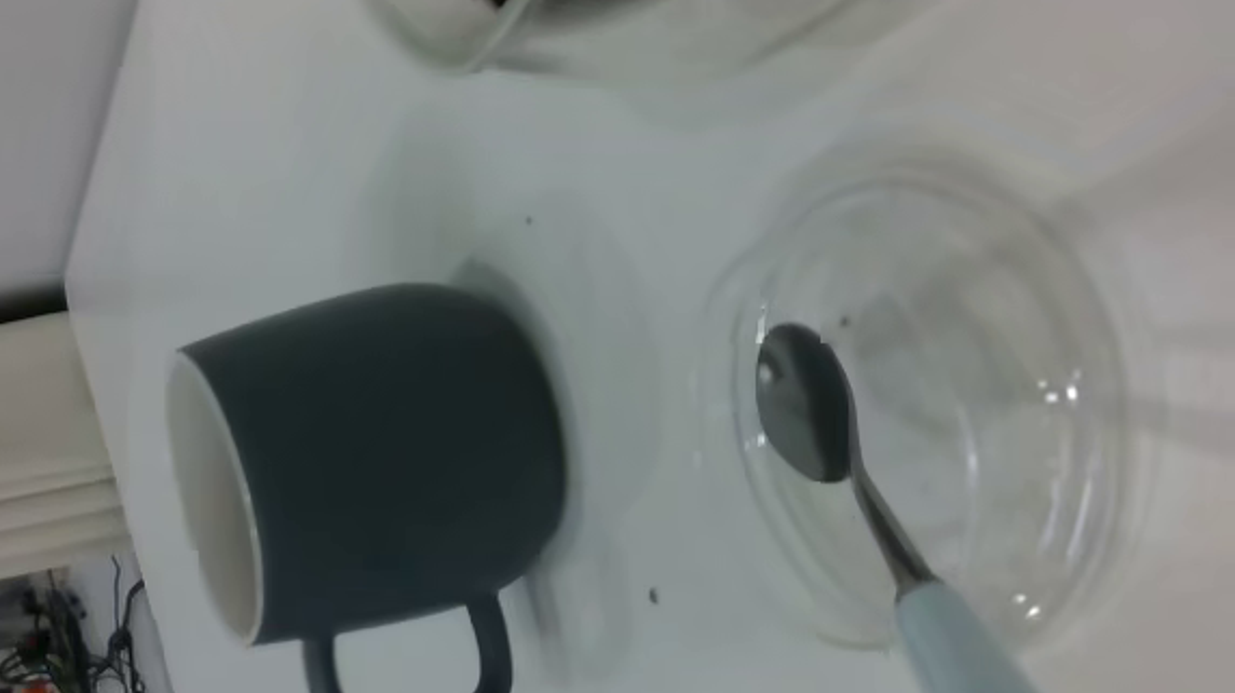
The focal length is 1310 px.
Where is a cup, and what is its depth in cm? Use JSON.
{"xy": [368, 437], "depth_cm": 31.8}
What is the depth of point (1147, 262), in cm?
19.1
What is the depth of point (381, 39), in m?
0.394
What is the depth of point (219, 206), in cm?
56.8
